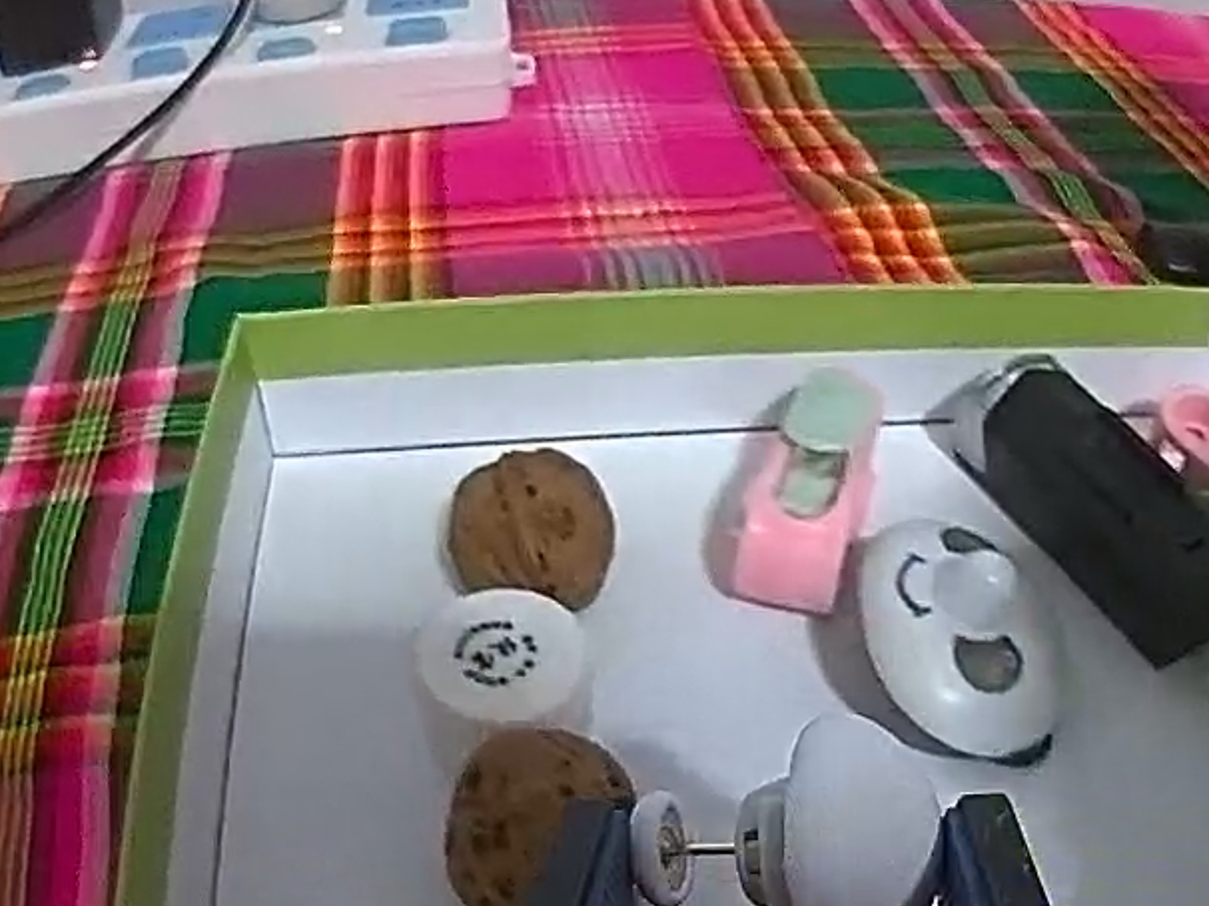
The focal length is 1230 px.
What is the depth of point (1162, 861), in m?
0.19
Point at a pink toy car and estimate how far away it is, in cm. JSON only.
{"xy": [799, 499], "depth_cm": 21.2}
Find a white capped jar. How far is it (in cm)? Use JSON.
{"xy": [499, 663], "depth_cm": 18.0}
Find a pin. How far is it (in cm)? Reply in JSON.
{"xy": [854, 853], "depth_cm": 10.8}
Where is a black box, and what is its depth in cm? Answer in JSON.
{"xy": [1114, 513], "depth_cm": 21.8}
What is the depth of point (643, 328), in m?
0.23
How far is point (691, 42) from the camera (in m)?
0.42
